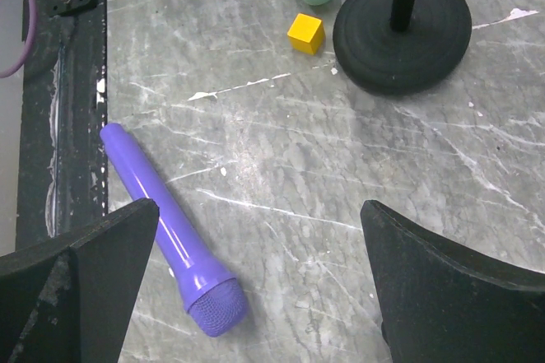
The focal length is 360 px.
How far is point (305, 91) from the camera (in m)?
0.343
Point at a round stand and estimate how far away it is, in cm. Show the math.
Position in the image: (395, 62)
Edge pixels: (334, 24), (466, 48)
Size in pixels = √((466 - 334)² + (48 - 24)²) = 134 px
Real size ≈ 11.3 cm
Depth = focal length · real size / size in pixels = 360 · 11.3 / 134 = 30.4 cm
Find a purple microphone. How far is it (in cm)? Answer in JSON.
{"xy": [216, 305], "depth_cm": 27.7}
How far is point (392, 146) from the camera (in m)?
0.310
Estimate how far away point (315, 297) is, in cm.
30.0
